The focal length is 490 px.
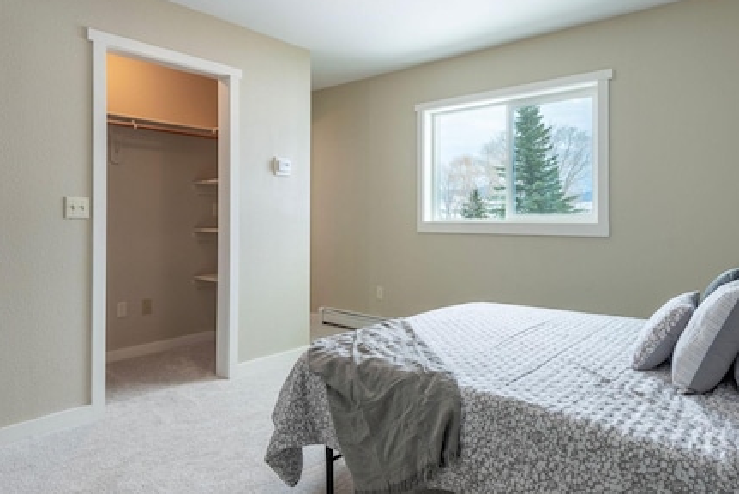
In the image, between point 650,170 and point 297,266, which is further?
point 297,266

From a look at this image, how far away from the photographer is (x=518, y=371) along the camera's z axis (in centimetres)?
171

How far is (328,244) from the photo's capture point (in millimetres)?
5121

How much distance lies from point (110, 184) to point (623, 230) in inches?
148

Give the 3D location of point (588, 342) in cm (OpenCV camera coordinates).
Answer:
(92, 39, 210)

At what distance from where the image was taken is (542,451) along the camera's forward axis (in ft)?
4.47

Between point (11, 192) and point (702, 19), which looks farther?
point (702, 19)

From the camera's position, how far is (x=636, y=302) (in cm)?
324

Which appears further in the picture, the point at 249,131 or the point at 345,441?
the point at 249,131

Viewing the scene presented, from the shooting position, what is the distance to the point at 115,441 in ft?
8.16

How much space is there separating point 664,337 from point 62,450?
8.67 ft

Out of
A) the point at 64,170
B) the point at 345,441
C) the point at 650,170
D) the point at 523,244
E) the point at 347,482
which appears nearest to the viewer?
the point at 345,441

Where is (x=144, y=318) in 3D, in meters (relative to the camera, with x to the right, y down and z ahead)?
(-1.84, 0.57, 4.07)

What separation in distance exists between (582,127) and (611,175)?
0.44m

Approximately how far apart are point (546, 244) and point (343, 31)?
2134 mm

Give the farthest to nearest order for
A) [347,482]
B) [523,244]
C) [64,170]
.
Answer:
[523,244] → [64,170] → [347,482]

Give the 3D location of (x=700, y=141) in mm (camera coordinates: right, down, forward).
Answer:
(1999, -643, 2956)

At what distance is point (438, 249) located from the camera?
4253mm

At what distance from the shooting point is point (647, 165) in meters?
3.16

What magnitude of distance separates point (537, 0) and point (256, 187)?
2.23 metres

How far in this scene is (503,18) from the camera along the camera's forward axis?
10.5 ft

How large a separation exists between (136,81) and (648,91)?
376 cm

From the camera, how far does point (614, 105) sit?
3256mm
